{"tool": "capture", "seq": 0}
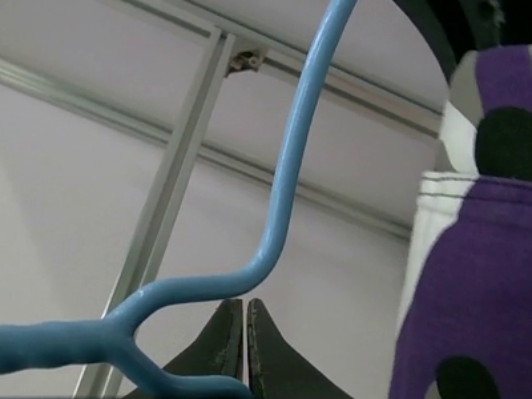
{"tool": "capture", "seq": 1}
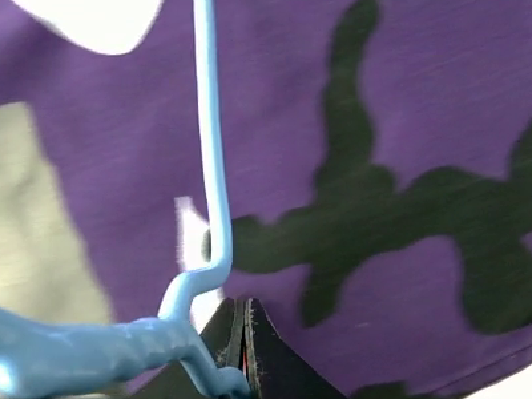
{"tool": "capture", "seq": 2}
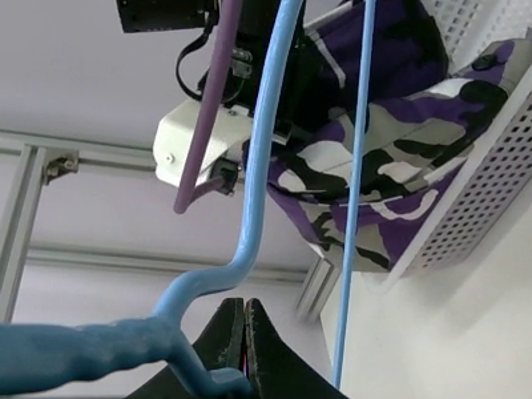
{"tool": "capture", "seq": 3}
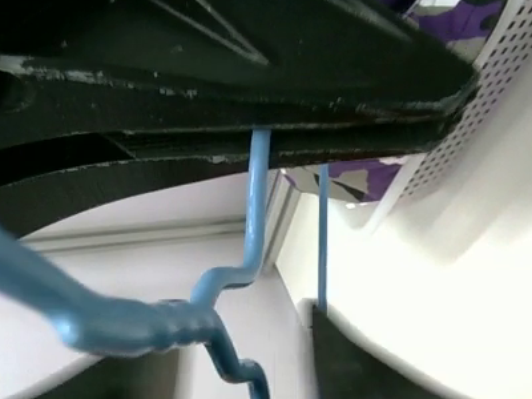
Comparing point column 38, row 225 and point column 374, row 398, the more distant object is point column 38, row 225.
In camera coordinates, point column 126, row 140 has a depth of 9.9 cm.
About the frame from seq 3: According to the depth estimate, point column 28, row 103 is 8.6 cm from the camera.
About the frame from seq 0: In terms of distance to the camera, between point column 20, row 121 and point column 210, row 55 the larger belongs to point column 20, row 121.
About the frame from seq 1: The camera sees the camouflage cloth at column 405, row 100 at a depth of 19.2 cm.
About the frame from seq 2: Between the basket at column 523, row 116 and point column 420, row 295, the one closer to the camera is the basket at column 523, row 116.
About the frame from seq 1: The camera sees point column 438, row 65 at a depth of 19.5 cm.
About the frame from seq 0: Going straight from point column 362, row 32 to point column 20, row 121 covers 55.9 cm.
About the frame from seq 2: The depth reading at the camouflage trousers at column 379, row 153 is 39.9 cm.
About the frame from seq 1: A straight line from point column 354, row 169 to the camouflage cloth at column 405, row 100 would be 3.1 cm long.
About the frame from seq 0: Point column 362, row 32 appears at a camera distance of 70.1 cm.
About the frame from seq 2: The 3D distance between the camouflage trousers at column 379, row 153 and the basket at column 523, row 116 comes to 13.1 cm.
